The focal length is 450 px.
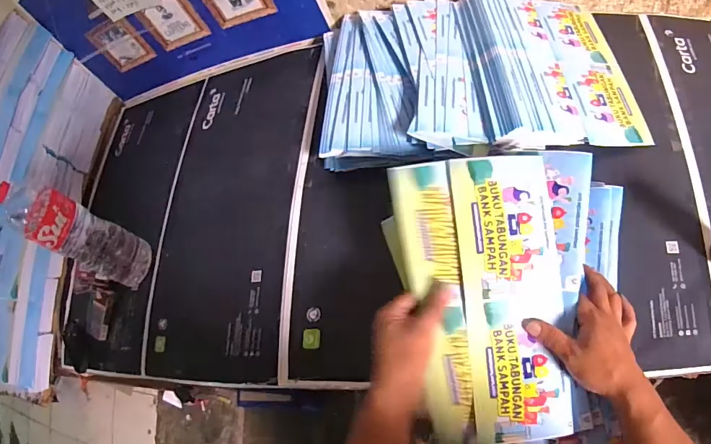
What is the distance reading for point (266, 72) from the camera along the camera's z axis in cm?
81.6

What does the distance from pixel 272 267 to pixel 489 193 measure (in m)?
0.326

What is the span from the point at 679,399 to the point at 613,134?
36.43 inches

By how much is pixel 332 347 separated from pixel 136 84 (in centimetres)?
80.2

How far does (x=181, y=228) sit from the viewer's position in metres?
0.725

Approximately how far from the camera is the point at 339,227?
61.9 cm

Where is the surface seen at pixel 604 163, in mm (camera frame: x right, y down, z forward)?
(327, -90, 528)

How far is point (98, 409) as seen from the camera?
5.168 ft

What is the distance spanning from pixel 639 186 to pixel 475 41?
0.326 m

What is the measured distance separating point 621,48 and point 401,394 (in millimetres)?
620

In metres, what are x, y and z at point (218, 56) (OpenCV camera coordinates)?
(-0.306, -0.359, 0.882)

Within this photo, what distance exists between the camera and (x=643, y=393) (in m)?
0.328

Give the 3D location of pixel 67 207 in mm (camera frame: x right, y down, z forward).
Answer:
(-443, -41, 574)

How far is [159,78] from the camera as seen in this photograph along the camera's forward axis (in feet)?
3.036

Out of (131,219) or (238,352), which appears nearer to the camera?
(238,352)

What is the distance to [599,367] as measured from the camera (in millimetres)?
359

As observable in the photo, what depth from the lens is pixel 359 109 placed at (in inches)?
25.12

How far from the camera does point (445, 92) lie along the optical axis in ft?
1.934

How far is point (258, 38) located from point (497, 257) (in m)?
0.665

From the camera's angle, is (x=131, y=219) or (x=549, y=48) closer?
(x=549, y=48)
